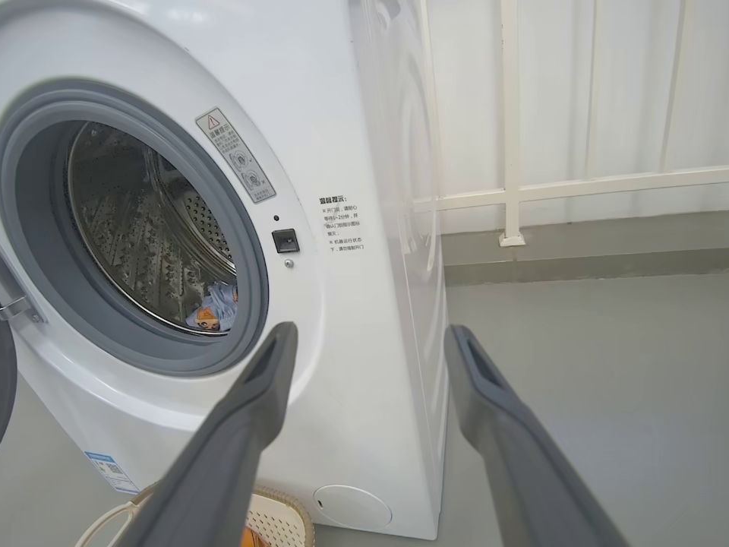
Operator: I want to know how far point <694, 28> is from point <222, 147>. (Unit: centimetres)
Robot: 98.3 cm
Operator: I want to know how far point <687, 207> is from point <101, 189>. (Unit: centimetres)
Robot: 129.3 cm
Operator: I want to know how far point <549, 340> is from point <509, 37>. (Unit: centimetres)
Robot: 64.0 cm
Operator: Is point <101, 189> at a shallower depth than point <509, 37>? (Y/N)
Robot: Y
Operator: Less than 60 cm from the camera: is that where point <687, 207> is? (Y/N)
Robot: N
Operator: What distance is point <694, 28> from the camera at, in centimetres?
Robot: 72.1 cm
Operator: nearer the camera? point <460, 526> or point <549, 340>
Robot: Point <460, 526>
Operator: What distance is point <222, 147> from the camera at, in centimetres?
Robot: 29.6 cm
